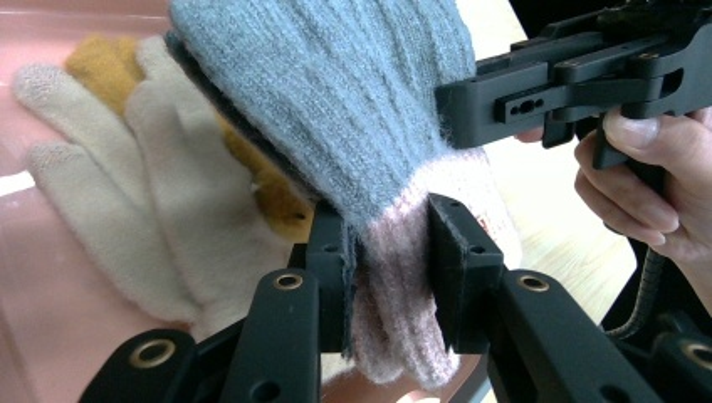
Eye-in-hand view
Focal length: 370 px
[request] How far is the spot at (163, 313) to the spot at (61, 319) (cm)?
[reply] I'd say 3.9 cm.
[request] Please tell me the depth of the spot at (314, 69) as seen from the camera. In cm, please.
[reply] Somewhere near 9.0 cm.
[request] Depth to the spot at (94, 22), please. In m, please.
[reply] Maybe 0.199 m.
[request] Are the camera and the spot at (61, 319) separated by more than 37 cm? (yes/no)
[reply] no
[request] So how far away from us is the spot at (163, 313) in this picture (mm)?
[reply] Around 170 mm.
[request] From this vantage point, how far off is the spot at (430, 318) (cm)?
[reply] Approximately 9.4 cm.
